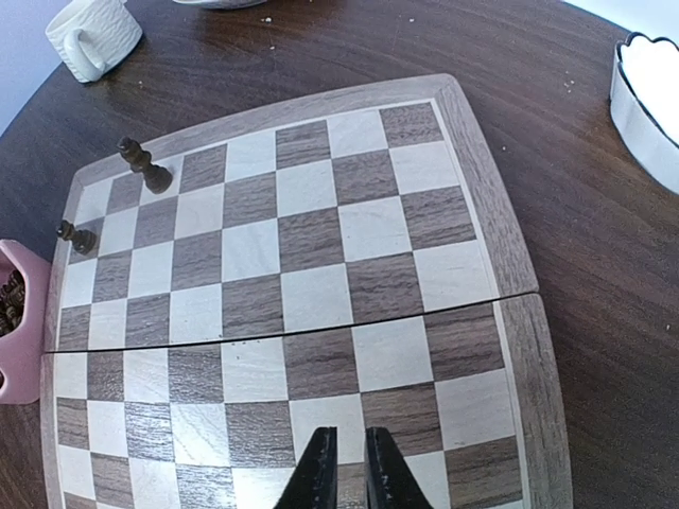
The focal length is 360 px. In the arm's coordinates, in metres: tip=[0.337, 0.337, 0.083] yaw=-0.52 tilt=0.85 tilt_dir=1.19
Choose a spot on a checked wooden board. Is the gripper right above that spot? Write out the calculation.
Checked wooden board: at (326, 270)
Going straight down, the gripper lands at: (368, 432)
Error right in the picture ≈ -0.017 m
Error up in the picture ≈ 0.071 m
Picture right, in the arm's axes = (cos(yaw), sin(yaw)) = (cos(-0.52), sin(-0.52)) = (0.868, -0.497)
Picture up, in the arm's axes = (-sin(yaw), cos(yaw)) = (0.497, 0.868)
Move = error right × picture right + error up × picture up = -0.017 × (0.868, -0.497) + 0.071 × (0.497, 0.868) = (0.021, 0.070) m
Target = tip + move = (0.337, 0.337) + (0.021, 0.070) = (0.358, 0.407) m
Distance to move = √(0.021² + 0.070²) = 0.073 m
Lined up (within 0.02 m)? 0.073 ≥ 0.02, so no
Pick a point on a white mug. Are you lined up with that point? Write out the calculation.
White mug: at (92, 34)
Going straight down, the gripper lands at: (368, 432)
Error right in the picture ≈ -0.271 m
Error up in the picture ≈ 0.340 m
Picture right, in the arm's axes = (cos(yaw), sin(yaw)) = (cos(-0.52), sin(-0.52)) = (0.868, -0.497)
Picture up, in the arm's axes = (-sin(yaw), cos(yaw)) = (0.497, 0.868)
Move = error right × picture right + error up × picture up = -0.271 × (0.868, -0.497) + 0.340 × (0.497, 0.868) = (-0.066, 0.430) m
Target = tip + move = (0.337, 0.337) + (-0.066, 0.430) = (0.271, 0.767) m
Distance to move = √((-0.066)² + 0.430²) = 0.435 m
Lined up (within 0.02 m)? 0.435 ≥ 0.02, so no
